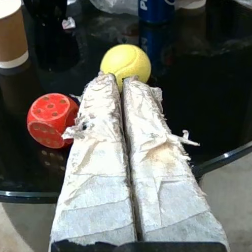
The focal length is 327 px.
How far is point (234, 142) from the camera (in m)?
0.374
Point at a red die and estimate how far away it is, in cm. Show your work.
Location: (50, 119)
Edges: (45, 146), (56, 93)
Span in pixels = sqrt((56 - 45)^2 + (146 - 93)^2) = 54 px
Actual span ≈ 6.5 cm
Depth = focal length * actual span / span in pixels = 327 * 6.5 / 54 = 39.4 cm
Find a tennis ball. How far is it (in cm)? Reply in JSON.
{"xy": [126, 64], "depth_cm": 41.2}
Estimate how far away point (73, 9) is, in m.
0.655
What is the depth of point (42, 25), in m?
0.618
